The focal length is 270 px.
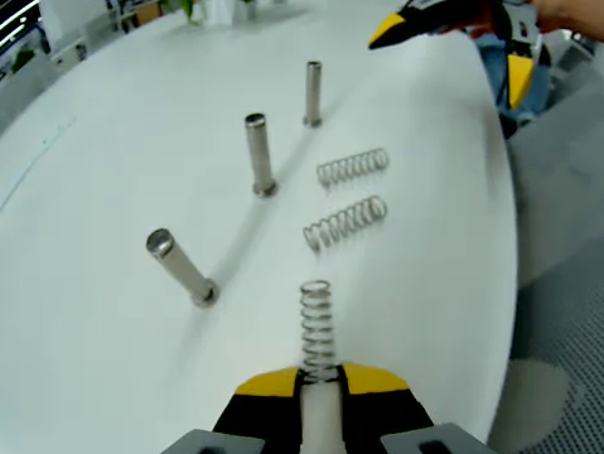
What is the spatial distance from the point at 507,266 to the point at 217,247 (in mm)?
196

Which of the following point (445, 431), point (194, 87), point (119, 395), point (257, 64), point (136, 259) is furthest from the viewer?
point (257, 64)

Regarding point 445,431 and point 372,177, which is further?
point 372,177

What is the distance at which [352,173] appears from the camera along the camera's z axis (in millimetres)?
188

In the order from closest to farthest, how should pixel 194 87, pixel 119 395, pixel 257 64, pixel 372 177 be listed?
pixel 119 395, pixel 372 177, pixel 194 87, pixel 257 64

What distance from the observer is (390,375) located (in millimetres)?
86

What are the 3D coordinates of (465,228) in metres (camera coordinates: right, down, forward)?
(0.115, 0.000, 0.163)

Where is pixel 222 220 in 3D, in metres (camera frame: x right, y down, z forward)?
(-0.051, -0.005, 0.167)

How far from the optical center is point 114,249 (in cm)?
15.6

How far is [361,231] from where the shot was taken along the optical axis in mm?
162

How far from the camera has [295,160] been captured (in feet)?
0.65

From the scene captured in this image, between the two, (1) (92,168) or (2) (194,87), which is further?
(2) (194,87)

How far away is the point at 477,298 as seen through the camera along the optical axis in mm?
135

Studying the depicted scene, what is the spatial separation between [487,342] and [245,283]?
14.7 centimetres

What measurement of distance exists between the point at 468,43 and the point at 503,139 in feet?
1.76

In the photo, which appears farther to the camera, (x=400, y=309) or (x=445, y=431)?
(x=400, y=309)

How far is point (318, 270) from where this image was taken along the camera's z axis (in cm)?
14.8

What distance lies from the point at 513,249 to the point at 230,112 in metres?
0.27

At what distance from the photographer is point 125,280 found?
143mm

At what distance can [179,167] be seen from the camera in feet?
0.65

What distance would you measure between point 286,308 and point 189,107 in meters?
0.23

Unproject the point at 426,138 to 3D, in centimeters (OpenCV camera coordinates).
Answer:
(11.4, -8.4, 21.8)

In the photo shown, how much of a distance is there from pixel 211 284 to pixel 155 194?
9.2 centimetres
